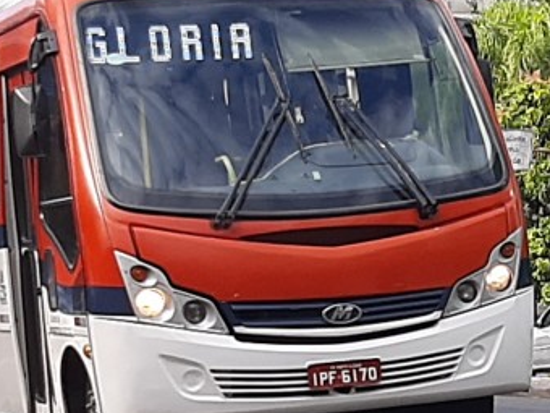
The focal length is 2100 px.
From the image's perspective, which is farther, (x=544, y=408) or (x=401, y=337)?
(x=544, y=408)

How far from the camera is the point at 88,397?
12.6 metres

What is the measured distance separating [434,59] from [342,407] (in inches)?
88.5

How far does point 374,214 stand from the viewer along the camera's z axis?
11908 millimetres

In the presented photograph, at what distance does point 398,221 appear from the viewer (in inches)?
470

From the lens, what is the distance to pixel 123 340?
1174cm

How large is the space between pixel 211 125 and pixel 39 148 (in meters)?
1.29

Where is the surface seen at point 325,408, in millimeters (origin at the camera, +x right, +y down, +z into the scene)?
(286, 1135, 11777)

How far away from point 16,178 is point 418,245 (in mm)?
3213

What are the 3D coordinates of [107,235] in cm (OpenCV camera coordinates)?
(-94, 16, 1179)

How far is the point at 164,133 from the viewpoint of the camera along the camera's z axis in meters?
12.0

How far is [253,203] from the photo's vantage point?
38.7ft

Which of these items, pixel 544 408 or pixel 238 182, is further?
pixel 544 408

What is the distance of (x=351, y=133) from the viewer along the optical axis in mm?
12143

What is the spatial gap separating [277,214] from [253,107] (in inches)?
29.3

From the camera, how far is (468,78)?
1262 centimetres

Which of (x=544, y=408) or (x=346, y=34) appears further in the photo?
(x=544, y=408)

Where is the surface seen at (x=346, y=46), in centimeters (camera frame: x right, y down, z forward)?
(43, -95, 1250)

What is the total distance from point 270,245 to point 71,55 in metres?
1.77

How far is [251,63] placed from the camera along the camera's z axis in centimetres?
1233

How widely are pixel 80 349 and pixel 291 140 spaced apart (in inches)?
68.8
